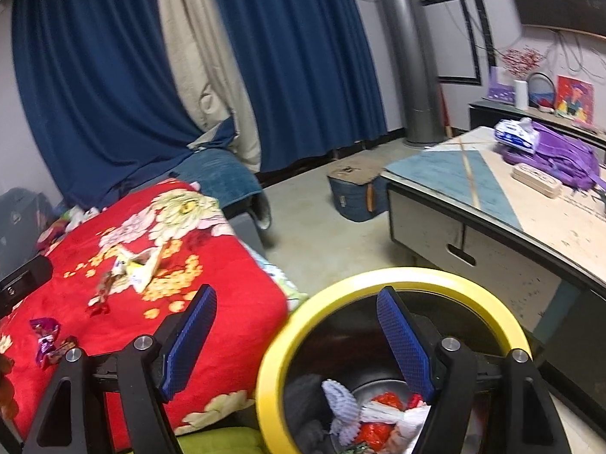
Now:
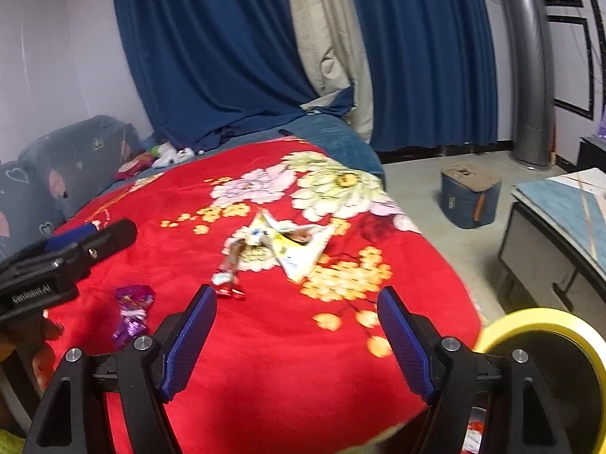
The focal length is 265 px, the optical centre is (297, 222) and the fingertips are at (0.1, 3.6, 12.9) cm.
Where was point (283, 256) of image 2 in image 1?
[131, 276]
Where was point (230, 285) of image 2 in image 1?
[99, 304]
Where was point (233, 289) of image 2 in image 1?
[101, 306]
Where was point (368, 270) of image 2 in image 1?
[189, 273]
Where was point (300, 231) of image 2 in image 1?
[145, 255]
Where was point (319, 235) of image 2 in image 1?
[153, 254]
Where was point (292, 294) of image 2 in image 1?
[135, 301]
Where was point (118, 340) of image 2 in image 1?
[38, 360]
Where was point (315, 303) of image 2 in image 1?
[147, 304]
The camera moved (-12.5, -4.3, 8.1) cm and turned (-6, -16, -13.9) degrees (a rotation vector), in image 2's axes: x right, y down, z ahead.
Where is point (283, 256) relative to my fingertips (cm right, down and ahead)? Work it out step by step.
Match in image 1: (131, 276)
Lens distortion: too large to triangulate
Depth ≈ 27.8 cm
Right of the camera = (x − centre x) × depth / focal length = (283 − 297) × 27.8 / 265 = -1.5 cm
Down from the camera = (y − centre y) × depth / focal length = (256 − 222) × 27.8 / 265 = 3.6 cm
From the fingertips = (right, down, depth) − fingertips = (-1.5, 3.6, 27.8) − (0.1, 3.6, 12.9) = (-1.6, 0.0, 14.9) cm
Between the fingers? no
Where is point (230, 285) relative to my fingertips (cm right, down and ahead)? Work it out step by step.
Match in image 1: (99, 304)
Lens distortion: too large to triangulate
Depth ≈ 25.4 cm
Right of the camera ≈ -6.7 cm
Down from the camera ≈ 6.3 cm
From the fingertips = (right, down, depth) − fingertips = (-6.7, 6.3, 25.4) − (0.1, 3.6, 12.9) = (-6.8, 2.7, 12.5) cm
Between the fingers? no
